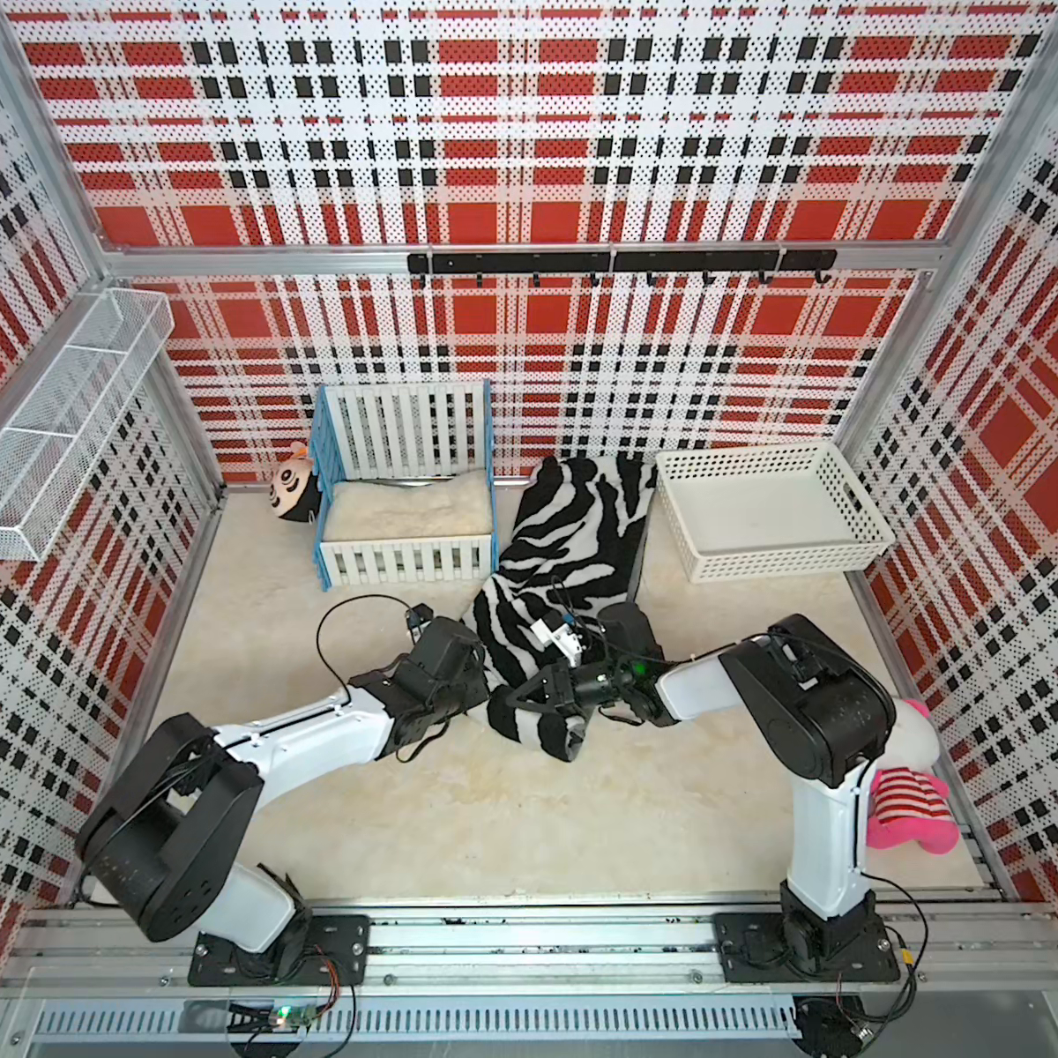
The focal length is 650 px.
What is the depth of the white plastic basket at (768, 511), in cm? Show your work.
Edge pixels: (664, 518), (872, 504)
Physical span ≈ 36.4 cm
Apparent span = √((872 - 664)² + (518 - 504)²) = 208 px
Depth = focal length × physical span / apparent span = 650 × 36.4 / 208 = 113.8 cm
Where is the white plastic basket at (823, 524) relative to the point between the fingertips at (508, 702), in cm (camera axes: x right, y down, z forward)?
58.2, -26.0, 27.4
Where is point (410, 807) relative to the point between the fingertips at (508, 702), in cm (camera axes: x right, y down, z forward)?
-13.1, 12.8, -4.8
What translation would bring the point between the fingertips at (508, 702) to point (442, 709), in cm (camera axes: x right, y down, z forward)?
-7.9, -3.5, -17.7
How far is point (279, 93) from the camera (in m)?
0.77
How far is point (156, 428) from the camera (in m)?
1.10
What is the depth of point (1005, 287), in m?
0.84
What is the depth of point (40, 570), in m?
0.81
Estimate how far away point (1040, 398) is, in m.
0.79
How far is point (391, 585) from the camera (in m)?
1.09
